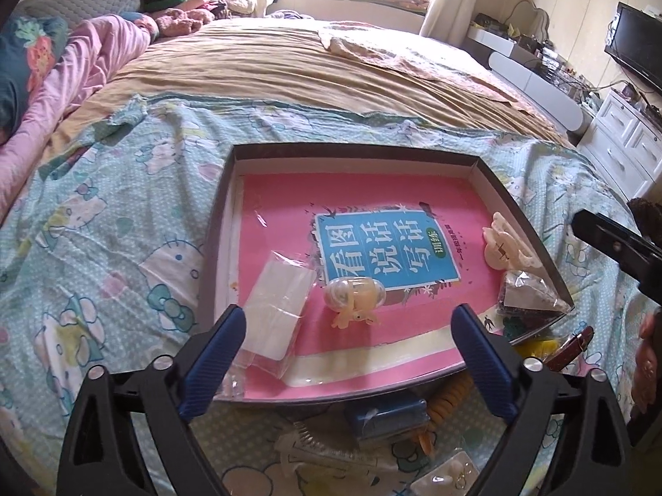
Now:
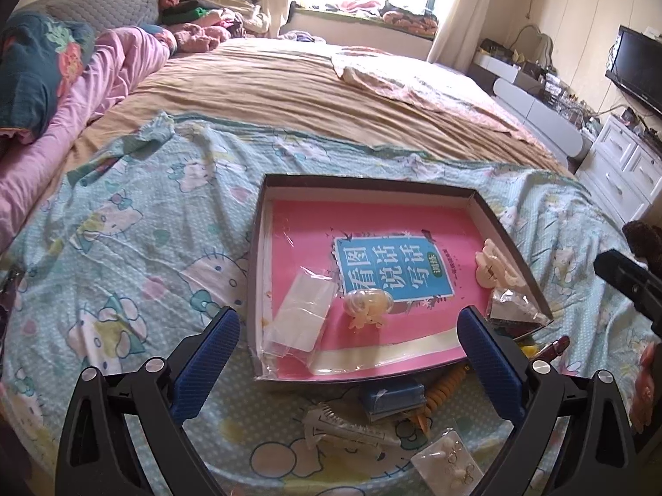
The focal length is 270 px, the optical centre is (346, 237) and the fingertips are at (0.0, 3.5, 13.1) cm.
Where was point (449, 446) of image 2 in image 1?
[457, 471]
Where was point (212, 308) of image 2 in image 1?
[171, 305]
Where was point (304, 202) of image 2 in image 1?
[280, 175]
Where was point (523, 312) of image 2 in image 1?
[541, 298]
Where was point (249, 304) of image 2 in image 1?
[206, 301]
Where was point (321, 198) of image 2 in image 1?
[300, 169]
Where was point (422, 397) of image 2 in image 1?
[424, 415]
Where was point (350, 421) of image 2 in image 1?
[334, 447]
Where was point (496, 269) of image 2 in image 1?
[508, 248]
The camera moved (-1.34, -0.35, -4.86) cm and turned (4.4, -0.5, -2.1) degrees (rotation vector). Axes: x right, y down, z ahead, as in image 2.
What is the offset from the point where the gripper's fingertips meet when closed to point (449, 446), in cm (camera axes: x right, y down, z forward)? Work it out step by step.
Same point in image 1: (457, 471)
Lens distortion: too large to triangulate
Depth ≈ 14.2 cm
Right of the camera ≈ 7.6 cm
Down from the camera ≈ 15.4 cm
From the fingertips = (right, down, depth) − fingertips = (7.6, 15.4, 14.2) − (0.0, 3.5, 13.1) = (7.6, 11.9, 1.1) cm
If I closed now, would that point be between the fingertips? no
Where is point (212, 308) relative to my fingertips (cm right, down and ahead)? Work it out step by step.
Same point in image 1: (171, 305)
Lens distortion: too large to triangulate
Depth ≈ 21.3 cm
Right of the camera ≈ -11.9 cm
Down from the camera ≈ 6.3 cm
From the fingertips = (right, down, depth) − fingertips = (-11.9, 6.3, 21.3) − (0.0, 3.5, 13.1) = (-11.9, 2.8, 8.2) cm
If I closed now, would that point be between the fingertips? no
